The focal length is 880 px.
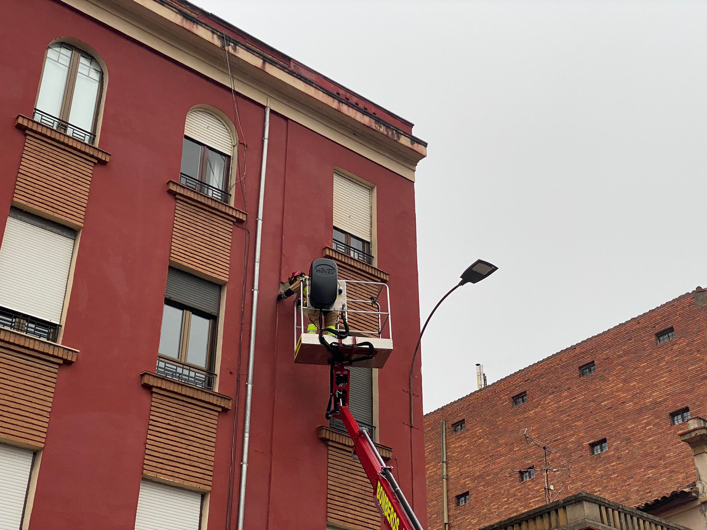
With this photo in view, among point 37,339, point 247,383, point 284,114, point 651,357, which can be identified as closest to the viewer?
point 37,339

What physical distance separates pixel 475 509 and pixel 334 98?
23978 millimetres

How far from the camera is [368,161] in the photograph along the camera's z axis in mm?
18859

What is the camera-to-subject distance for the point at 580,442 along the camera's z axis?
34594 millimetres

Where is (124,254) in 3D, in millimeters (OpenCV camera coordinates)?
(-3595, -160, 13797)

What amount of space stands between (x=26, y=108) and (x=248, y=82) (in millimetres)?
4766

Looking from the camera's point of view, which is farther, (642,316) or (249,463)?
(642,316)

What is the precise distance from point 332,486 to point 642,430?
21.0 m

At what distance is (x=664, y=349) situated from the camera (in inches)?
1303

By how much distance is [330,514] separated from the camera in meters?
14.4

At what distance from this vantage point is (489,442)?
38406 millimetres

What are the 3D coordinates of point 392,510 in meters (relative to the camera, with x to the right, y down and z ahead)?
(0.56, 3.53, 12.62)

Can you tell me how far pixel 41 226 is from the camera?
518 inches

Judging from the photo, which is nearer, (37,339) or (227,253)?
(37,339)

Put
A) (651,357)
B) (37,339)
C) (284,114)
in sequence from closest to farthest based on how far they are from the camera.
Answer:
(37,339)
(284,114)
(651,357)

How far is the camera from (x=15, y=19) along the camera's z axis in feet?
46.4

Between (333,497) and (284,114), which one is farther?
(284,114)

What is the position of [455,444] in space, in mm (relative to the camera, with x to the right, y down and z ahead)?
(4646, 8183, 40094)

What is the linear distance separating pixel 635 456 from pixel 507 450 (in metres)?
6.41

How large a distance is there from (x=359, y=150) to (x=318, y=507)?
7779 mm

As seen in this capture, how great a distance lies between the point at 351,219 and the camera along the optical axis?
59.1 feet

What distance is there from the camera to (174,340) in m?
14.1

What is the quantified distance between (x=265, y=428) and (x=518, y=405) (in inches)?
1000
